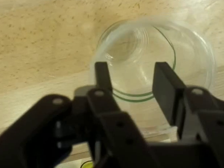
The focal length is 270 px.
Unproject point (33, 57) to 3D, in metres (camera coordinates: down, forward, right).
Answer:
(-0.028, 0.278, -0.084)

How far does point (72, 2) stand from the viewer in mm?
268

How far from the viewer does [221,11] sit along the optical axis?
0.311m

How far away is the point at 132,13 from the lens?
0.287 meters

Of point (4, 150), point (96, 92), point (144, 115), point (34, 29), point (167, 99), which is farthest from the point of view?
point (144, 115)

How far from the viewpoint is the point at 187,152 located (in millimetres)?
95

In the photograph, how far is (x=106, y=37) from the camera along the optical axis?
0.288 meters

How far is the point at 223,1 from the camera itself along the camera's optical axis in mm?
307

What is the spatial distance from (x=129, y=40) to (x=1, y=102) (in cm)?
15.5

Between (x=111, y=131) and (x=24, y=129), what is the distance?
0.032 meters

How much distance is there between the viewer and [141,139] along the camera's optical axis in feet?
0.295

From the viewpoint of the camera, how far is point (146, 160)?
78 millimetres

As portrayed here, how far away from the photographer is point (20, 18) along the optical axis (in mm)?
261

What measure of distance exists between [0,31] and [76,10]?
8.1cm

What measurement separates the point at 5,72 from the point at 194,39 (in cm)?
21.0

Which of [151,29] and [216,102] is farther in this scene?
[151,29]

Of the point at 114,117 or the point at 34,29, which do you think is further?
the point at 34,29

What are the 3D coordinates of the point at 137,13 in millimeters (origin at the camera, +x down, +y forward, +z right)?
(-77, 288, 27)

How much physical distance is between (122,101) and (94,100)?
0.629 ft

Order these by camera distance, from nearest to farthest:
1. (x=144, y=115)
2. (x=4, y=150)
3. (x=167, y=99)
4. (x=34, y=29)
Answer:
(x=4, y=150) < (x=167, y=99) < (x=34, y=29) < (x=144, y=115)

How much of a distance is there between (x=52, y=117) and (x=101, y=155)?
2.4 centimetres

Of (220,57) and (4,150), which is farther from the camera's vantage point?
(220,57)

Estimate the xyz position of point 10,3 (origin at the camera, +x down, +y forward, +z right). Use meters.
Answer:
(-0.080, 0.254, -0.100)
